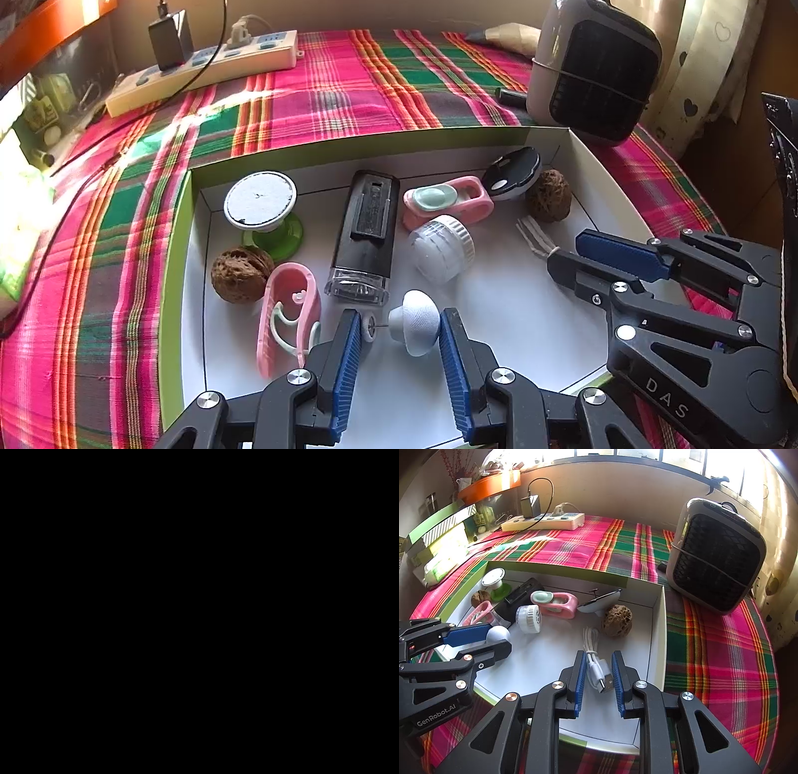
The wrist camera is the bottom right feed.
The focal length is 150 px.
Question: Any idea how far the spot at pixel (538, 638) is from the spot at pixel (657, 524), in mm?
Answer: About 480 mm.

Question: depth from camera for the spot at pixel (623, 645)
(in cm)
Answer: About 14.1 cm.

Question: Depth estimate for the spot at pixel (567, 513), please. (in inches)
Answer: About 13.4 in.

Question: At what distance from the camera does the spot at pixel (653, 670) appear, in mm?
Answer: About 111 mm.

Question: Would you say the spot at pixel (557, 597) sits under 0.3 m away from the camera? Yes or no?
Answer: Yes.

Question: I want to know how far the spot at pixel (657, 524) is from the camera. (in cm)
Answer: About 40.5 cm.

